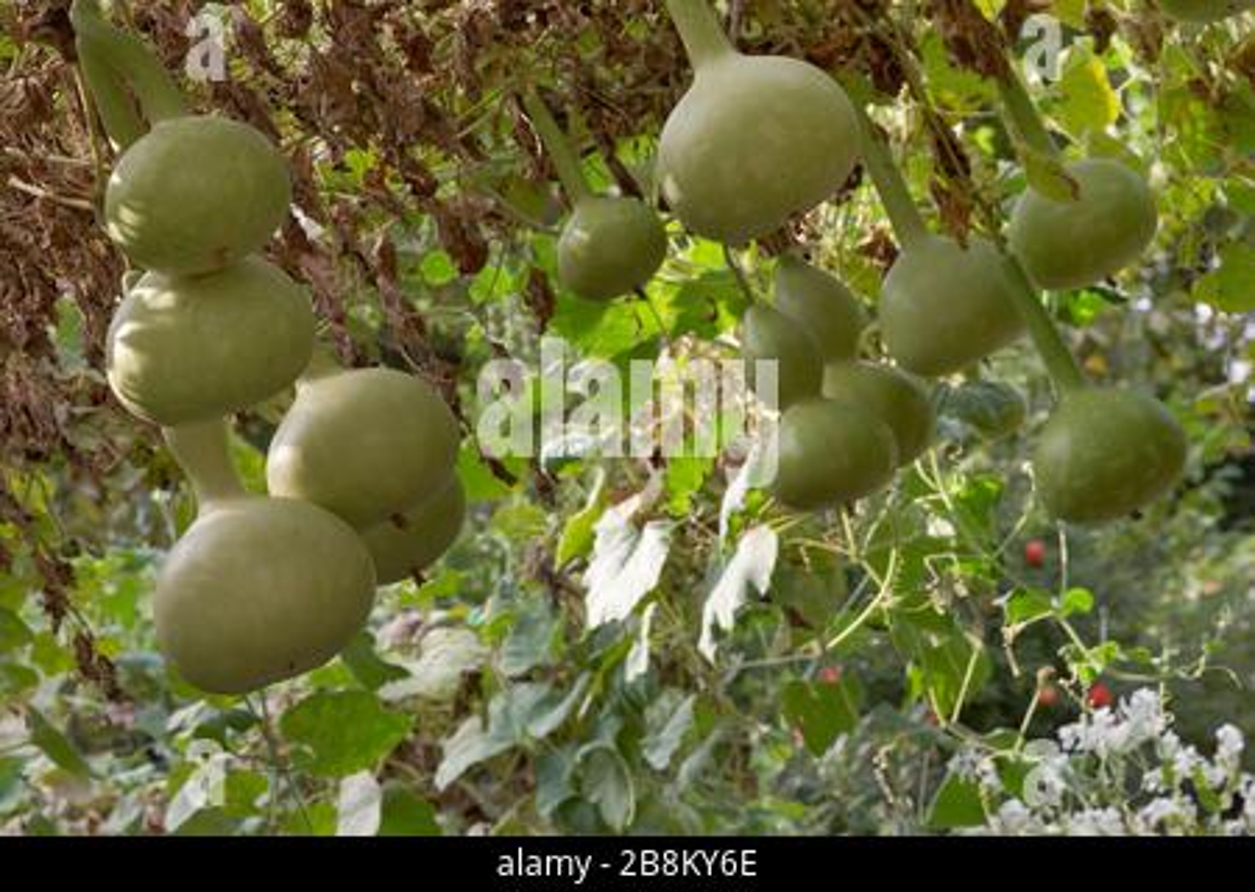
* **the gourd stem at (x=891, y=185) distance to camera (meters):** 2.36
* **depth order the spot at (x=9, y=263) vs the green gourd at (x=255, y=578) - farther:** spot at (x=9, y=263)
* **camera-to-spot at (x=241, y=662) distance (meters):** 2.08
